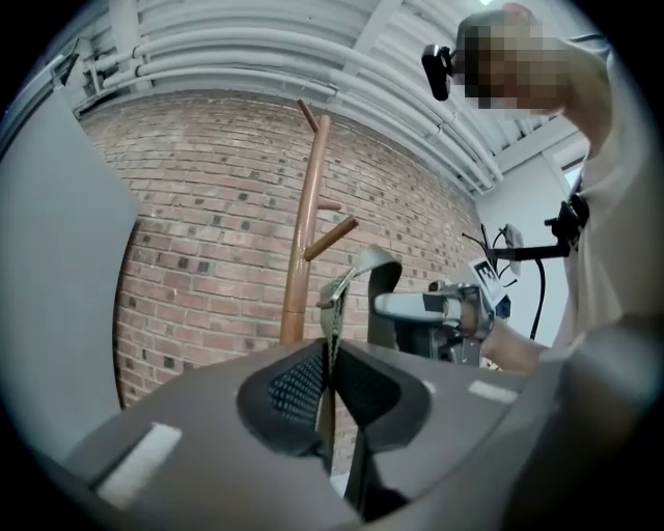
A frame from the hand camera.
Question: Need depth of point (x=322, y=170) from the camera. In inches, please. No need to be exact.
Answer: Depth: 11 inches.

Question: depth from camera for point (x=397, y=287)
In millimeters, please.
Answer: The camera is 711 millimeters from point (x=397, y=287).

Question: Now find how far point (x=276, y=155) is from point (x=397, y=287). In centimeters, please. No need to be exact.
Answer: ~86 centimeters

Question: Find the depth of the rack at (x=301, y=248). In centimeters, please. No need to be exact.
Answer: Roughly 23 centimeters.

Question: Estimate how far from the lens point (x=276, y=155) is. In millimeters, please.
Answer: Approximately 631 millimeters.

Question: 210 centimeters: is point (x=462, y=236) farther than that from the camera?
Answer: no

